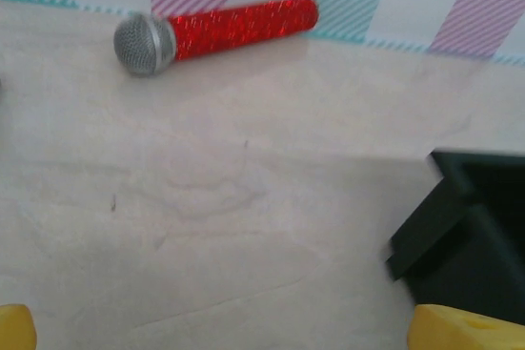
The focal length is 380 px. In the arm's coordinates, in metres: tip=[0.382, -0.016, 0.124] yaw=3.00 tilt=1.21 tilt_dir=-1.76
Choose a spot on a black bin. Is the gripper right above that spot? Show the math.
Black bin: at (459, 248)
Going straight down, the gripper lands: below the picture
Offset right in the picture ≈ 0.125 m
Offset up in the picture ≈ 0.063 m
Picture right, in the arm's axes = (cos(yaw), sin(yaw)) = (cos(3.00), sin(3.00)) = (-0.990, 0.141)
Picture up, in the arm's axes = (-sin(yaw), cos(yaw)) = (-0.141, -0.990)
Move = offset right · picture right + offset up · picture up = 0.125 · (-0.990, 0.141) + 0.063 · (-0.141, -0.990) = (-0.133, -0.045) m
New position = tip + move = (0.382, -0.016) + (-0.133, -0.045) = (0.249, -0.061) m
Distance to move = √((-0.133)² + (-0.045)²) = 0.140 m
Lined up (within 0.02 m)? 0.140 ≥ 0.02, so no
